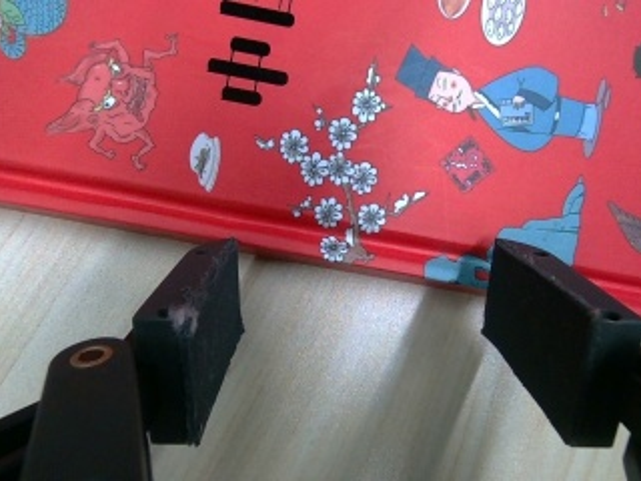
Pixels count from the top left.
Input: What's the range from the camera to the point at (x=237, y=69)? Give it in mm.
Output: Depth: 94 millimeters.
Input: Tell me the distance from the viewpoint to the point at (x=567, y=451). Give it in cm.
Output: It's 10.4 centimeters away.
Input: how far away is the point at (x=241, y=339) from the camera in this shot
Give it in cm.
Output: Depth: 10.6 centimeters.
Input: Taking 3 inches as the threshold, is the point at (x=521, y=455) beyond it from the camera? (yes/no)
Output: yes
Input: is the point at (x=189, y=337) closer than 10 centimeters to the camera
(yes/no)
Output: yes
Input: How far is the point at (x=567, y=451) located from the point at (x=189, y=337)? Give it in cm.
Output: I'd say 9.7 centimeters.
